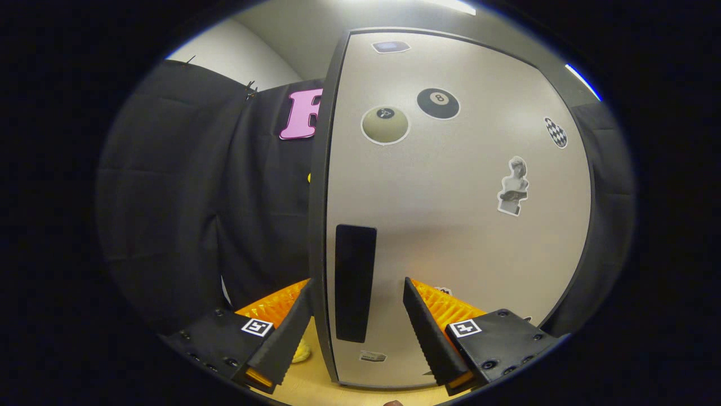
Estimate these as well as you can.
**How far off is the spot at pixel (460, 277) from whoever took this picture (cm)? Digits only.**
14

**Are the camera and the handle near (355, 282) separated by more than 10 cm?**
Yes.

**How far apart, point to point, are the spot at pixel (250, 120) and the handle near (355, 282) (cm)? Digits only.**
109

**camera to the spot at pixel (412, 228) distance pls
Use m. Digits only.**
0.15

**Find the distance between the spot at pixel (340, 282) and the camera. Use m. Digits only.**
0.17

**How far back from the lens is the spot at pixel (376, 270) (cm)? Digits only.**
16

